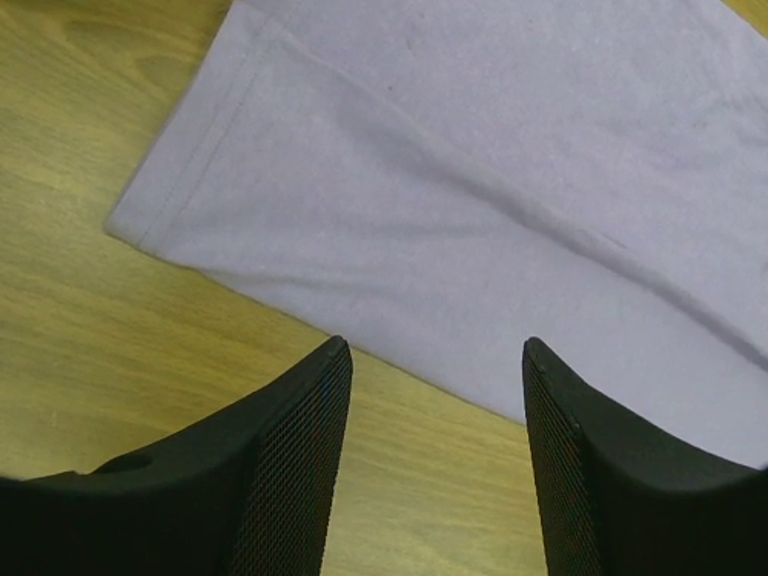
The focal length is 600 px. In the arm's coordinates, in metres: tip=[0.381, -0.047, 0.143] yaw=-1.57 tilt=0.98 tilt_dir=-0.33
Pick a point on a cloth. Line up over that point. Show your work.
Cloth: pixel (473, 129)
Spot straight below the gripper: (319, 326)
Gap right in the picture ≈ 0.074 m
Gap up in the picture ≈ 0.094 m
Picture right, in the arm's axes = (cos(yaw), sin(yaw)) = (cos(-1.57), sin(-1.57)) = (0.001, -1.000)
Picture up, in the arm's axes = (-sin(yaw), cos(yaw)) = (1.000, 0.001)
Move = gap right × picture right + gap up × picture up = 0.074 × (0.001, -1.000) + 0.094 × (1.000, 0.001) = (0.094, -0.074) m
Target = tip + move = (0.381, -0.047) + (0.094, -0.074) = (0.475, -0.121) m
Length of the move = √(0.094² + (-0.074)²) = 0.120 m
Lined up to begin with (within 0.02 m)? 0.120 ≥ 0.02, so no
